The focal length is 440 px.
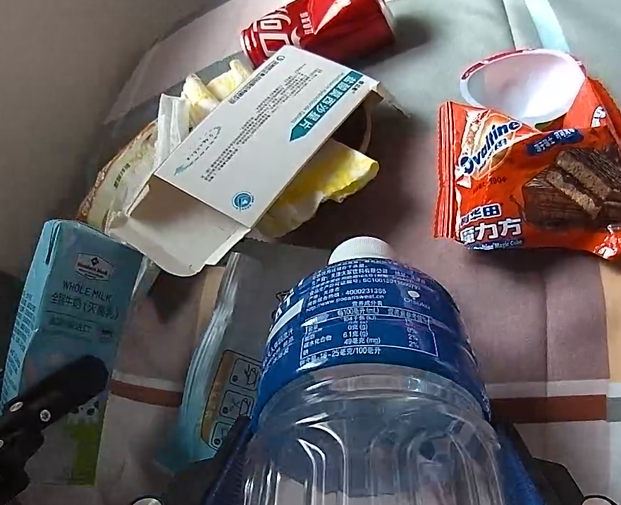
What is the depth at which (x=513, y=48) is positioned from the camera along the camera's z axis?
219 mm

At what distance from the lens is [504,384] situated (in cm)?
15.0

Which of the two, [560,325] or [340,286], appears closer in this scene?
[340,286]

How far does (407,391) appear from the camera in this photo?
0.09 m

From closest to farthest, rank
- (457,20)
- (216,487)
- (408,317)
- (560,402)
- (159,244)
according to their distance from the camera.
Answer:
1. (216,487)
2. (408,317)
3. (560,402)
4. (159,244)
5. (457,20)

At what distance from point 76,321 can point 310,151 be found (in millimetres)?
129

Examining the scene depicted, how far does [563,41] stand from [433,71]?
8.3cm

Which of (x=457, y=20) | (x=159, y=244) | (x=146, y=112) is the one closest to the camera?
(x=159, y=244)

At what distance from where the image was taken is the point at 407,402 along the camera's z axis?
0.285ft

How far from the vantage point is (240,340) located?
0.19 m

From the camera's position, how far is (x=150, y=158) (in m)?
0.29

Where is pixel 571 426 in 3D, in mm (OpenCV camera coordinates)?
(96, 63, 130)

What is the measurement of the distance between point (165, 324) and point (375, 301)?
187mm

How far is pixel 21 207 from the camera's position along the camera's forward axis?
41.1 cm

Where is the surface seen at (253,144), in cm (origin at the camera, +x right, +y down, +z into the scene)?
(-2.7, -5.0, 19.5)

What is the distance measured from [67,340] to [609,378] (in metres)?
0.23

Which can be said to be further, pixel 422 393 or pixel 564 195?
pixel 564 195

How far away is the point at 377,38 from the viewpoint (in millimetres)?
255

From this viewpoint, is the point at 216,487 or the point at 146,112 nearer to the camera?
the point at 216,487

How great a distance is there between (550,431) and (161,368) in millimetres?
212

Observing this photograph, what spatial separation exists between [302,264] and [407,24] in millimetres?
194

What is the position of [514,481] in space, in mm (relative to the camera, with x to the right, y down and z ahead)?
(44, 49, 77)

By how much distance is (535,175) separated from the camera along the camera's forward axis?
146 millimetres
